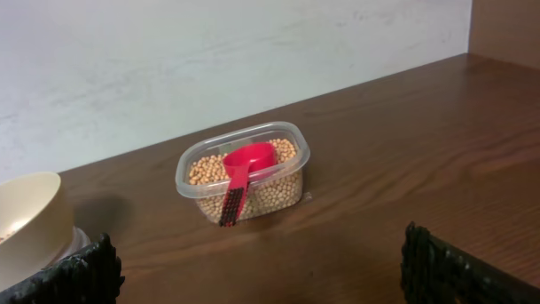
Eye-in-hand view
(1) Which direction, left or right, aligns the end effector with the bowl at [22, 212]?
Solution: left
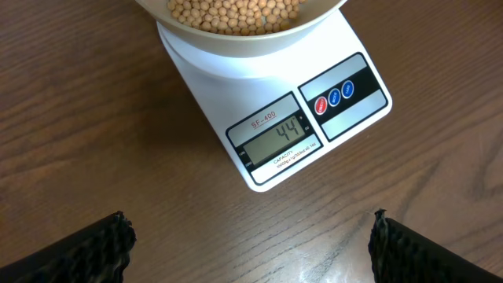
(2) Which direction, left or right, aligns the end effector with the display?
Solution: right
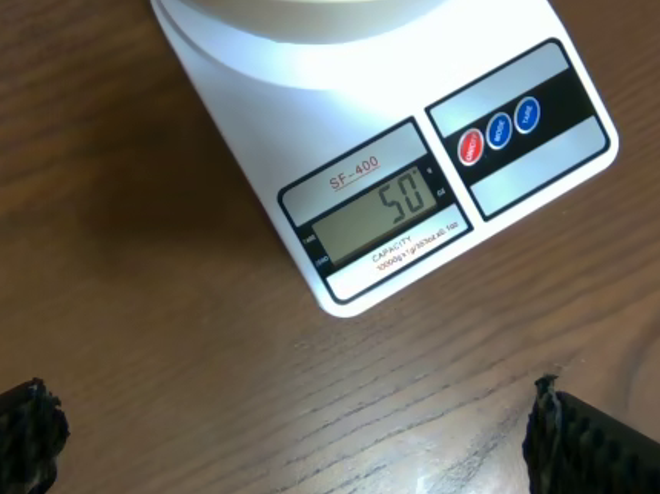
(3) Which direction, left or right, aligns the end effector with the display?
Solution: right
